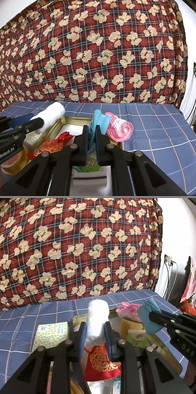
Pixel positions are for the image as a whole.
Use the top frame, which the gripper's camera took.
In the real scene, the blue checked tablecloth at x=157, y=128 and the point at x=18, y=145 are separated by 39 cm, point to point.
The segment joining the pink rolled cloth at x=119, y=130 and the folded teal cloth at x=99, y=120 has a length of 7 cm.
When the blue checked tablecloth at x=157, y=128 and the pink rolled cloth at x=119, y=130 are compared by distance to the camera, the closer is the pink rolled cloth.
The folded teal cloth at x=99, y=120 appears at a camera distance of 12 cm.
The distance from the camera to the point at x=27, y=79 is 45 cm.
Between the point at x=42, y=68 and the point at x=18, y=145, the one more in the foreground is the point at x=18, y=145.
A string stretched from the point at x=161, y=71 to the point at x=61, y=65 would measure 51 cm.
